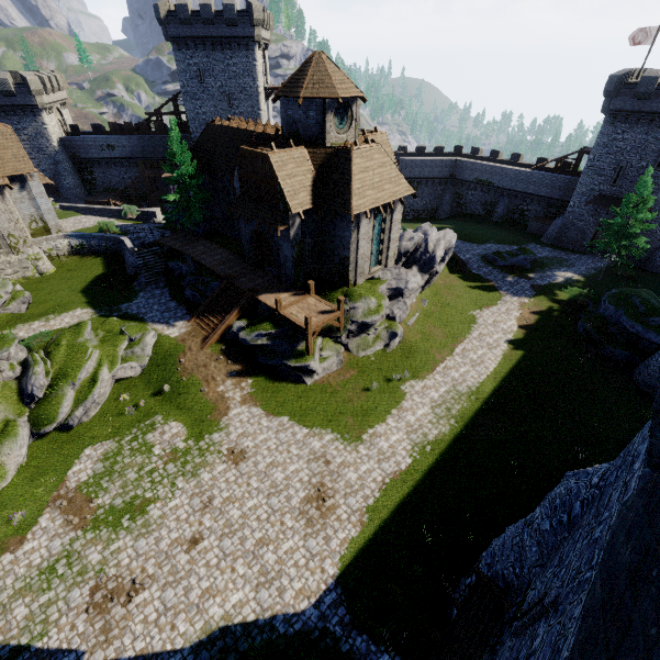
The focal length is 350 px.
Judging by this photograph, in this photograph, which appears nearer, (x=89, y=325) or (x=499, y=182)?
(x=89, y=325)

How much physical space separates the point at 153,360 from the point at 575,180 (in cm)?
5008

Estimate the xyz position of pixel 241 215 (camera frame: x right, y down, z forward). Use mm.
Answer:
(-6571, -8400, 25969)

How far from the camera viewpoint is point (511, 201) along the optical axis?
49.3 meters

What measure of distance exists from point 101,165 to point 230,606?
5722 centimetres

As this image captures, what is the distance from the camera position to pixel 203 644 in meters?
13.4

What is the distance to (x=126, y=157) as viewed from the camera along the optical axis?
1937 inches

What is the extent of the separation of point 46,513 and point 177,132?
28.7 meters

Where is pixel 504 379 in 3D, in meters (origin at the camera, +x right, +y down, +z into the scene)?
(12.38, 3.53, 25.02)

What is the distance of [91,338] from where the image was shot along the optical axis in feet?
78.5

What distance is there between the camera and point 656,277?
1471 inches

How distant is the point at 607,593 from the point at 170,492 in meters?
20.2

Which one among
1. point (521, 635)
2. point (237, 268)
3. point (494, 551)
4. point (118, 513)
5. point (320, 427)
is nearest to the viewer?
point (521, 635)

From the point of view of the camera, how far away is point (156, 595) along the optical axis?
14436mm

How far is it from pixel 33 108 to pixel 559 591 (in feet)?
209

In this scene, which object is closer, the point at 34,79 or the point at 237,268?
the point at 237,268

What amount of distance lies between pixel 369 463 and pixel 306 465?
3.46m

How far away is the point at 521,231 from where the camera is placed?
47.5 m

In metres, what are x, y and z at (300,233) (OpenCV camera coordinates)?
(-2.06, -6.68, 24.45)

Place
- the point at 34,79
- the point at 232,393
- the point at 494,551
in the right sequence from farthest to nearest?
the point at 34,79 > the point at 232,393 > the point at 494,551

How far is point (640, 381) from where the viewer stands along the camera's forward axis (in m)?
24.5

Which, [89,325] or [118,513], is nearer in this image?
[118,513]

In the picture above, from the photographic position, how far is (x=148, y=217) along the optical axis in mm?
40989
